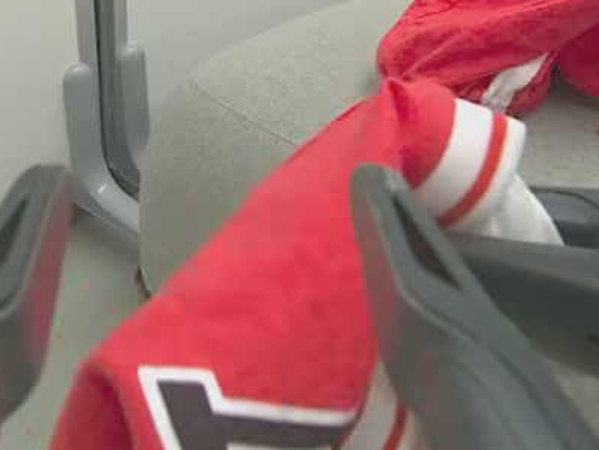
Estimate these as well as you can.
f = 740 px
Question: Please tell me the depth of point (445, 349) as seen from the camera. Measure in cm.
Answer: About 7.5 cm.

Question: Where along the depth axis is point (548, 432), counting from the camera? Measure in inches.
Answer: 2.6 in or so.

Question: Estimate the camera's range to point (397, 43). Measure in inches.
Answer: About 20.6 in from the camera.

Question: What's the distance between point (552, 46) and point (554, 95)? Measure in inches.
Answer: approx 2.9 in

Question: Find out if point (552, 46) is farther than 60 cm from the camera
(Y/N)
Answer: N

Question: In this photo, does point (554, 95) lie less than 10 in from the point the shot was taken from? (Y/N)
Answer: N

